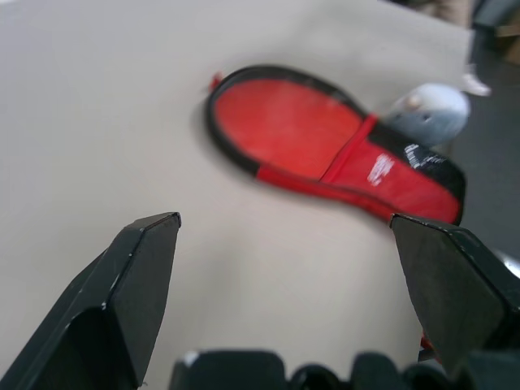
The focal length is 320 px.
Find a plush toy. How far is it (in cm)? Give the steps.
Location: (431, 114)
Edges: (403, 96), (461, 129)
Size in pixels = sqrt((461 - 403)^2 + (129 - 96)^2) = 67 px
Actual size ≈ 6.4 cm
Depth = focal length * actual size / size in pixels = 320 * 6.4 / 67 = 30.6 cm
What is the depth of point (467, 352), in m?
0.07
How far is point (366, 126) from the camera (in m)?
0.31
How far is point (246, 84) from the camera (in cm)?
31.9
